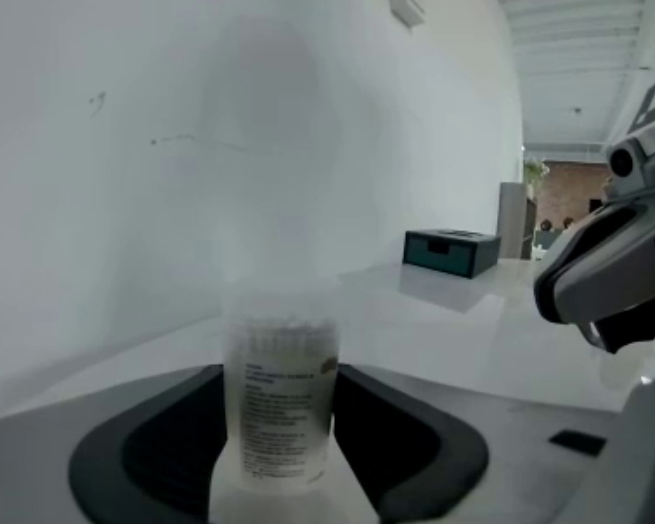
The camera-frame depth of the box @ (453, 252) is 502mm.
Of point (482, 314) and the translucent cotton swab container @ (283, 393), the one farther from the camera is point (482, 314).
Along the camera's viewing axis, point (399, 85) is 472mm out.
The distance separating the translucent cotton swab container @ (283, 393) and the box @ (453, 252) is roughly 497mm.
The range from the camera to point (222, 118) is 246mm.
